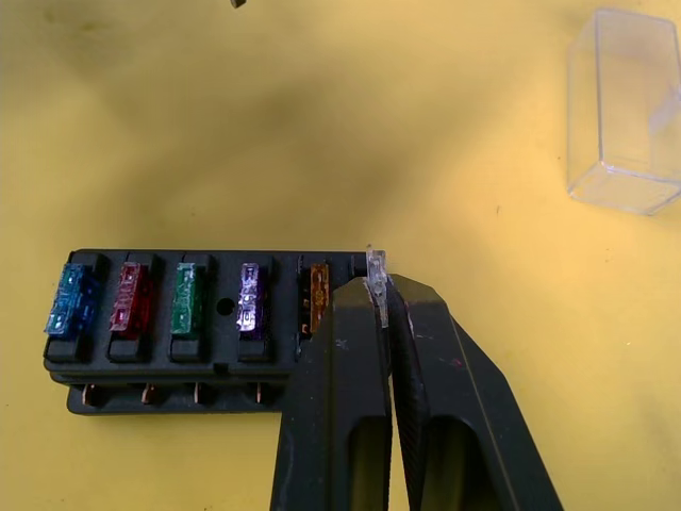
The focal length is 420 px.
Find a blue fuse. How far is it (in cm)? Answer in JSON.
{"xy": [71, 314], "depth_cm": 10.5}
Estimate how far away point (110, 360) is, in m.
0.106
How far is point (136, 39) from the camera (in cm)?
18.3
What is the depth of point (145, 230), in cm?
14.8
